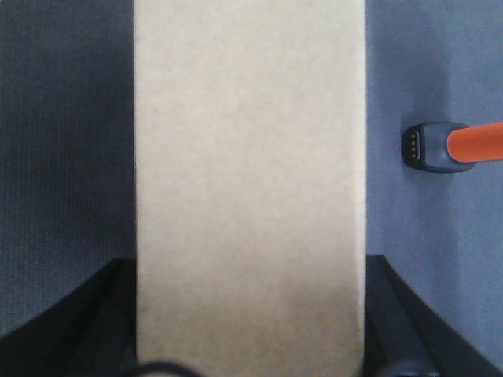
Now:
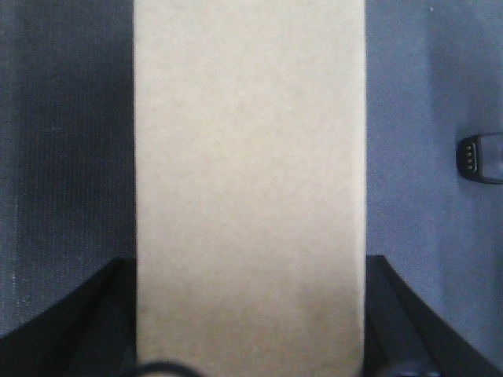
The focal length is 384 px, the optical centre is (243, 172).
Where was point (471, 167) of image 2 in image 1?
[415, 155]
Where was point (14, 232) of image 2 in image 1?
out of view
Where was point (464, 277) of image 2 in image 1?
[408, 264]
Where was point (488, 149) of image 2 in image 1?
[431, 138]
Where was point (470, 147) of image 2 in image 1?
[414, 135]
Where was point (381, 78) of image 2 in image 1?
hidden
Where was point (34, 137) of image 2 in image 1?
out of view
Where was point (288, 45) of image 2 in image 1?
moved
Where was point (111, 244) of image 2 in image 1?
[32, 233]
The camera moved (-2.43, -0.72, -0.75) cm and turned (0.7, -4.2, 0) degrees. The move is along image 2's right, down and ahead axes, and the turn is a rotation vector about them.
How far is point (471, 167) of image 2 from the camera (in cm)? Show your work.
Same point in image 1: (415, 155)
Lens distortion: small
With the camera's turn undone = (415, 155) rotated by (-0.7, 4.2, 0) degrees = (450, 159)
Disparity in x = 450 - 471 = -21 px
Pixels from centre = 450 - 243 = 207 px
Depth = (focal length × move right - pixels from centre × move ahead) / disparity = (384 × (-2.43) - 207 × (-0.75)) / (-21) = (-933.12 - (-155.25)) / (-21) = -777.87 / (-21) = 37.0 cm
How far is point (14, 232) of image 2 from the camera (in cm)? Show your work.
Same point in image 1: out of view, so can't triangulate
Estimated depth ≈ 22.3 cm
